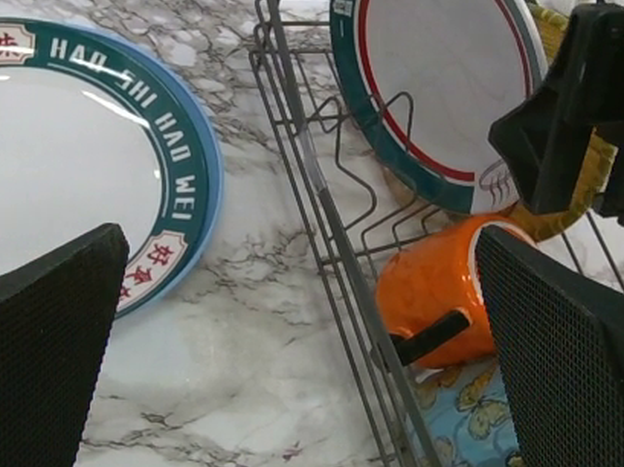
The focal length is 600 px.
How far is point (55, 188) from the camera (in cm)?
35.8
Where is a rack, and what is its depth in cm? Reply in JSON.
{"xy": [354, 217], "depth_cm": 46.6}
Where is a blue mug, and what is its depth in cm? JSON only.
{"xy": [463, 399], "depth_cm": 34.7}
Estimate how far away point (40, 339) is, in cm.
10.6
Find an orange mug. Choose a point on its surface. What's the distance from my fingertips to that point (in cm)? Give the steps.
Where the fingertips would meet: at (300, 238), depth ≈ 14.9 cm
Orange mug: at (429, 289), depth ≈ 36.8 cm
Ahead = object depth - fingertip depth = 36.8 - 14.9 = 21.9 cm
Right of the fingertips ≈ 7.0 cm
Down from the fingertips ≈ 5.9 cm
Distance = √(ahead² + right² + down²) = √(21.9² + 7.0² + 5.9²) = 23.7 cm
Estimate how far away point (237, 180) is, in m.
0.433
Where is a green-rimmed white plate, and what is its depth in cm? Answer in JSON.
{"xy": [435, 37], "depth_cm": 38.7}
